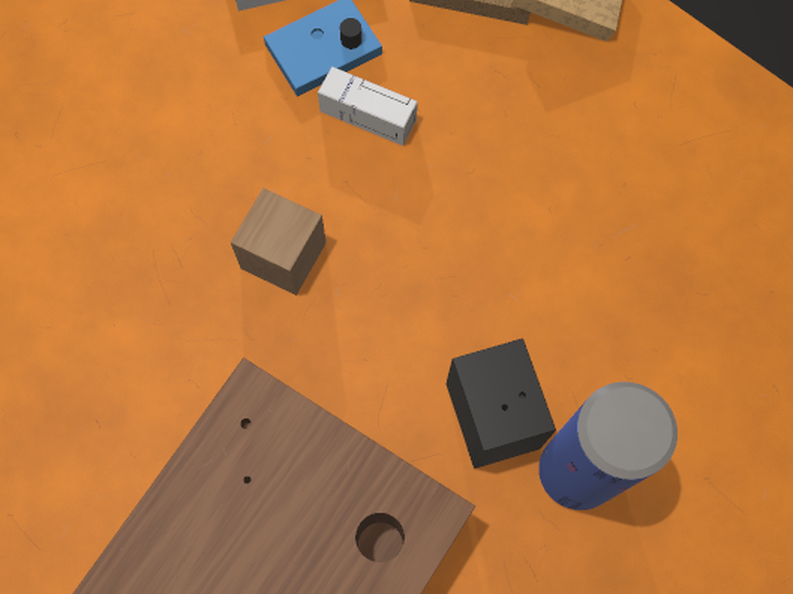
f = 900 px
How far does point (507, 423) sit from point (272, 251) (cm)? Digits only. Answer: 19
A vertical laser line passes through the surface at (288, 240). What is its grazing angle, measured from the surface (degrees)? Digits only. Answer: 90
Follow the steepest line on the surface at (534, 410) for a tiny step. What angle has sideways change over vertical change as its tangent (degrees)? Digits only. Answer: 90
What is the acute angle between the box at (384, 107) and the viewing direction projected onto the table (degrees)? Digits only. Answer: 67
